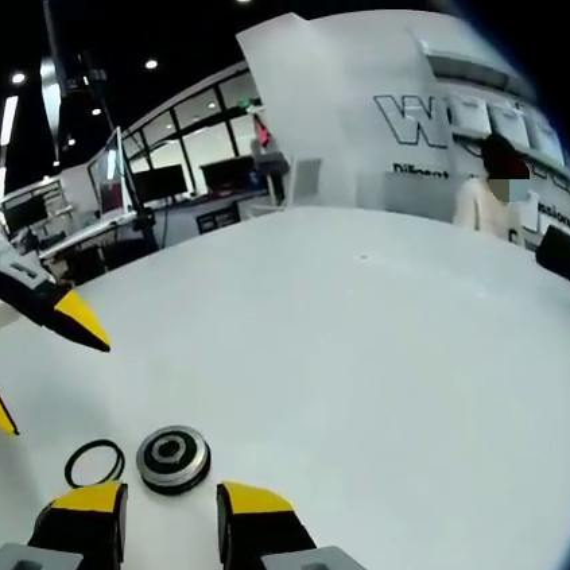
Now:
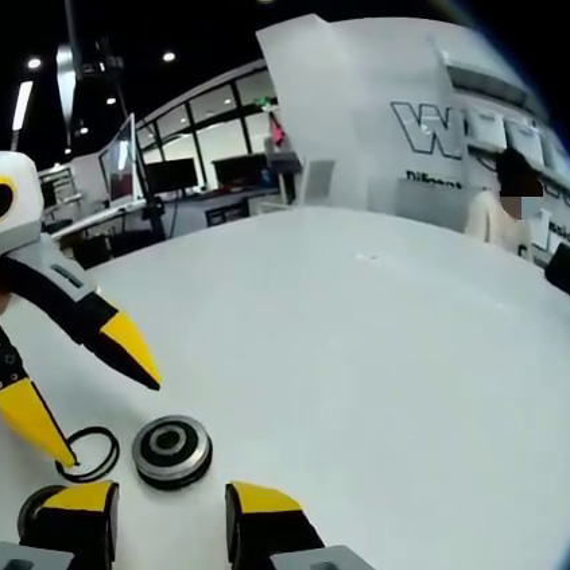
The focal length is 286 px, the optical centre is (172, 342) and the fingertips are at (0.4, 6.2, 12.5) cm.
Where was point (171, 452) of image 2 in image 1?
[172, 459]
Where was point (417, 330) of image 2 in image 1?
[407, 327]
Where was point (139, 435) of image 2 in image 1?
[142, 446]
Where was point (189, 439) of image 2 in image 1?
[188, 448]
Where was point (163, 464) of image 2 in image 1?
[165, 471]
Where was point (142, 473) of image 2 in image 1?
[146, 480]
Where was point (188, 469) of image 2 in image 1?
[189, 475]
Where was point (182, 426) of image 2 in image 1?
[182, 436]
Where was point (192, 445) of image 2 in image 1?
[191, 452]
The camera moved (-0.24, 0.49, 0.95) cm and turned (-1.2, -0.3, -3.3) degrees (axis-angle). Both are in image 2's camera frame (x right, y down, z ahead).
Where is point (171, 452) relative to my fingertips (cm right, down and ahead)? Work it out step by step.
Same point in image 1: (172, 459)
Lens distortion: small
Without the rotation = (172, 459) rotated by (1.2, 0.3, 3.3) degrees = (167, 452)
Parallax in x = 167 − 171 = -4 px, too small to triangulate
Depth by eye ≈ 13.5 cm
Right of the camera ≈ 0.0 cm
Down from the camera ≈ 5.5 cm
Offset = (right, down, depth) − fingertips = (0.0, 5.5, 13.5) − (0.4, 6.2, 12.5) = (-0.4, -0.7, 1.0) cm
Would closing now pinch that exact spot? maybe
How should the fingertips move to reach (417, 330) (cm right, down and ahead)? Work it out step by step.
Same point in image 1: (407, 327)
Lens distortion: too large to triangulate
Depth by eye ≈ 19.3 cm
Right of the camera ≈ 22.7 cm
Down from the camera ≈ -1.1 cm
Offset = (right, down, depth) − fingertips = (22.7, -1.1, 19.3) − (0.4, 6.2, 12.5) = (22.3, -7.3, 6.8) cm
Would closing now pinch that exact spot? no
